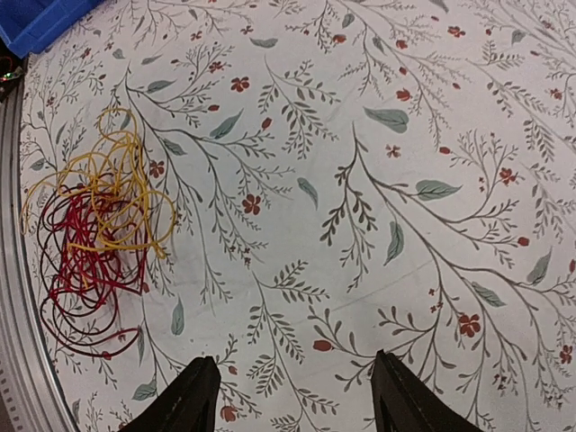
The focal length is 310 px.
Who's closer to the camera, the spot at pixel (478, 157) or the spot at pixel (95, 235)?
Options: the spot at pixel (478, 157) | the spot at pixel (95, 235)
the spot at pixel (478, 157)
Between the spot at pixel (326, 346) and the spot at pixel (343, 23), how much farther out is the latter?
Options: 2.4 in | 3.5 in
2.4 in
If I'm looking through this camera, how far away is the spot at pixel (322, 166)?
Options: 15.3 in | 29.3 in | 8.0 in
8.0 in
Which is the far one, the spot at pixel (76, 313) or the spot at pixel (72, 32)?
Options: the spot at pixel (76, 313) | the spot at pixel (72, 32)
the spot at pixel (72, 32)
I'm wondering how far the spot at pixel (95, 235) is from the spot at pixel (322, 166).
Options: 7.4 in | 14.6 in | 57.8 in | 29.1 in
7.4 in
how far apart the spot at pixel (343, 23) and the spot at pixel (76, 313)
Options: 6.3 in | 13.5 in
13.5 in
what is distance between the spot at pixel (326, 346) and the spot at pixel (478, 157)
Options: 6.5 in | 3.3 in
6.5 in
